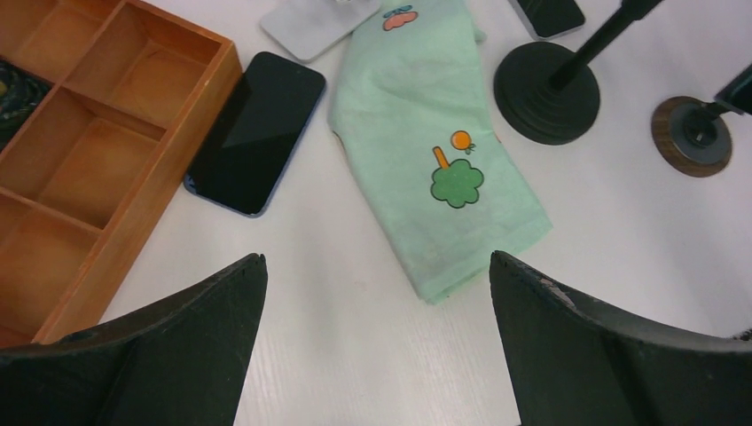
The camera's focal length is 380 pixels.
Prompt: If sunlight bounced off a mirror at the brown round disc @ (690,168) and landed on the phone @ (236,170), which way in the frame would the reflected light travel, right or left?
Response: left

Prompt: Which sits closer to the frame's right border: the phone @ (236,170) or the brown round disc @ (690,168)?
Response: the brown round disc

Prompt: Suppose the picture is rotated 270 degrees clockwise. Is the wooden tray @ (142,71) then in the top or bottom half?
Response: bottom

